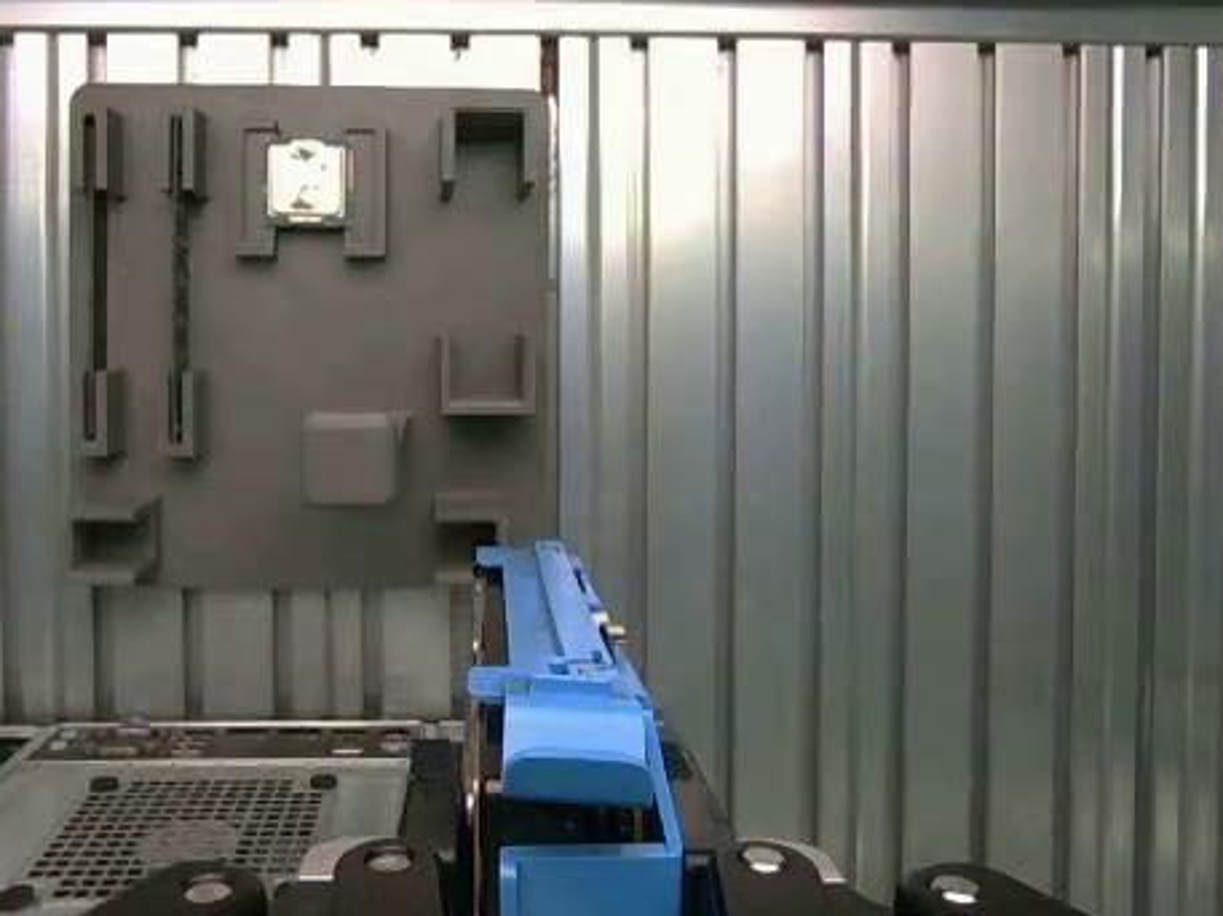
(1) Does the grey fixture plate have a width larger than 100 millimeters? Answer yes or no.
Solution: Yes
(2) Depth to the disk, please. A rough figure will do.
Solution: 128 millimeters
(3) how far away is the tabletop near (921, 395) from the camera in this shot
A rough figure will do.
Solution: 484 millimeters
